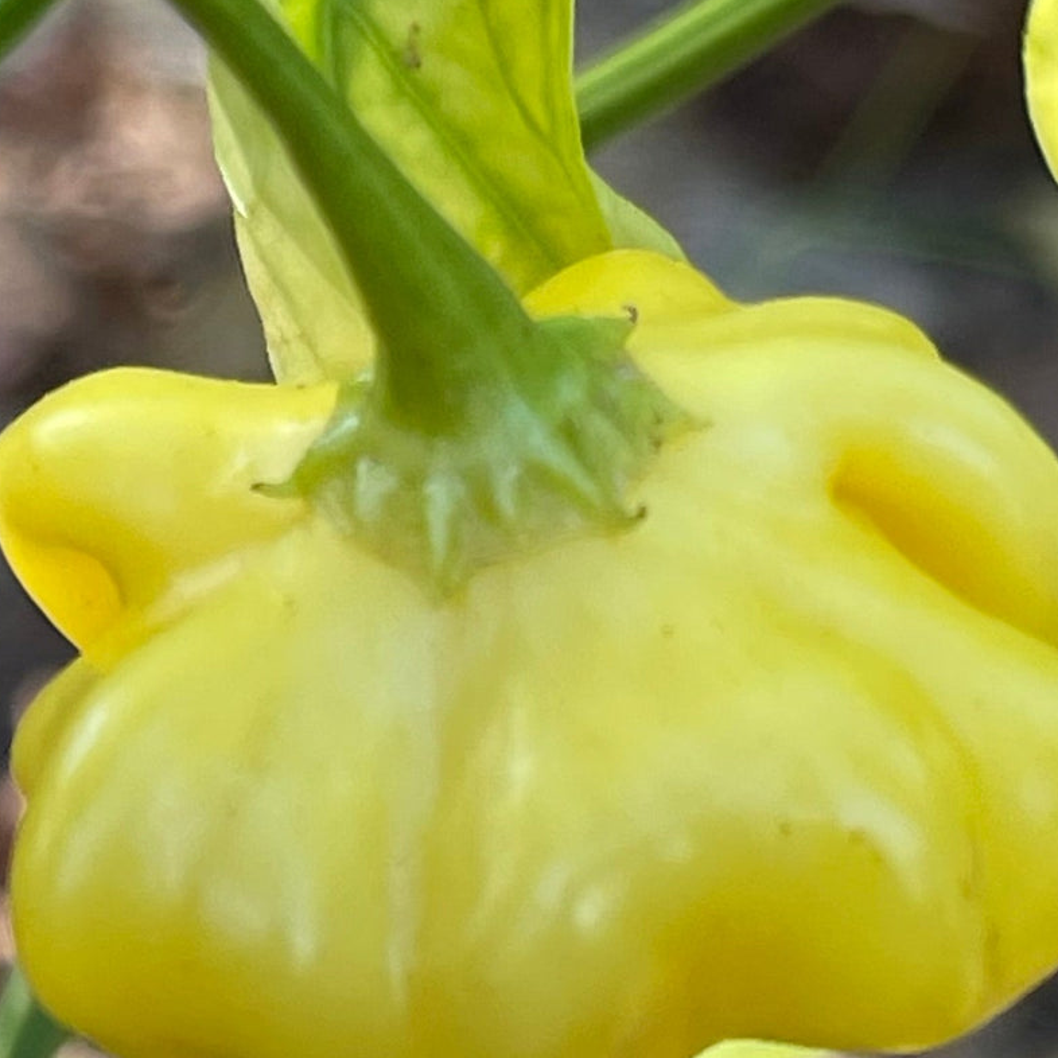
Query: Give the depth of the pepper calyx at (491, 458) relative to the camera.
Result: Looks like 13.8cm.
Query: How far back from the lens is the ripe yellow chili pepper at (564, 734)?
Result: Depth: 12.9cm.
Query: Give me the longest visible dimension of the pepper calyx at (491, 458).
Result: I'd guess 1.8cm.
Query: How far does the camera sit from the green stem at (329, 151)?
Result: Approximately 12.5cm.
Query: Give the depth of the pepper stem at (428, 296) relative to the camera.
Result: Close to 13.2cm.
